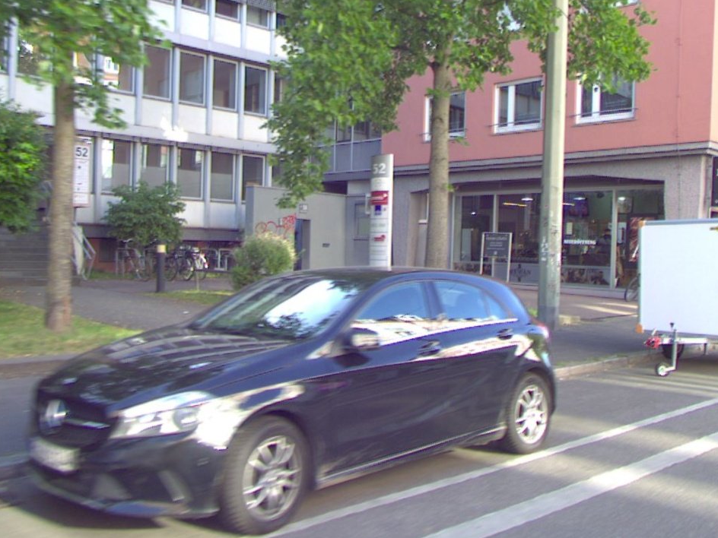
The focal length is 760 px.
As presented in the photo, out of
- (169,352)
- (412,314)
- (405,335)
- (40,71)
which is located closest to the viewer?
(169,352)

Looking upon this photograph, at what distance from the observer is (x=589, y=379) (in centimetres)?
970

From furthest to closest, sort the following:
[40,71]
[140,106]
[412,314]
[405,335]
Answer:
[140,106]
[40,71]
[412,314]
[405,335]

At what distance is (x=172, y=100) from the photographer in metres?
26.0

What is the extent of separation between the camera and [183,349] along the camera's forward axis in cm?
442

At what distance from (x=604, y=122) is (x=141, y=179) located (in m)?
13.5

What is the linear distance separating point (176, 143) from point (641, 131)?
14925 millimetres

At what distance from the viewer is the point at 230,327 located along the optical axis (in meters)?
5.17

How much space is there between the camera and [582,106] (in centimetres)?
2180

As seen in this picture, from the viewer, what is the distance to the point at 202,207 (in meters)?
27.1

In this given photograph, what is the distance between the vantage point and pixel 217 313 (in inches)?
222

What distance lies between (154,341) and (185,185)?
22.6 metres

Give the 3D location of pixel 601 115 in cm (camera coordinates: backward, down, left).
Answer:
(-2260, -430, -696)

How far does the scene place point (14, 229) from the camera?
1453 cm

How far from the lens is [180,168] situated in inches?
1044

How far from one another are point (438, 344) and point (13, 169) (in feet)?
37.4

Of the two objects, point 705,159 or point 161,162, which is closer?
point 705,159

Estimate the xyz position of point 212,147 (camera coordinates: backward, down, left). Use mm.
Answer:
(-27051, -4258, 5364)

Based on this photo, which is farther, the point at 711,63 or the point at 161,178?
the point at 161,178

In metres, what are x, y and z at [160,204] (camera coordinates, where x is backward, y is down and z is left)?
(-22.91, -1.92, 6.17)

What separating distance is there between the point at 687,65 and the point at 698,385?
1275 centimetres

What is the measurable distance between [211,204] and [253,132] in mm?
3263

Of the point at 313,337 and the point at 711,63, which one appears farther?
the point at 711,63
